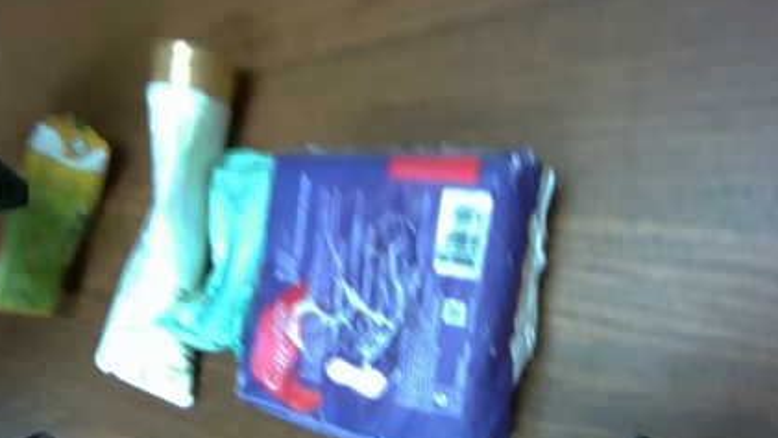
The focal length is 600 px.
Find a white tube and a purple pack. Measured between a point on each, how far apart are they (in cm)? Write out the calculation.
White tube: at (143, 355), depth: about 37.0 cm
Purple pack: at (392, 324), depth: about 24.5 cm
Gap in the image plane: about 14.7 cm
Depth gap = 37.0 - 24.5 = 12.5 cm
Straight-line distance = sqrt(gap in the image plane^2 + depth gap^2) = sqrt(14.7^2 + 12.5^2) = 19.3 cm
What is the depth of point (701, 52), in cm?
25.5
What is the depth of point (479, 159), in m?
0.237
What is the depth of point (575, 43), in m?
0.281
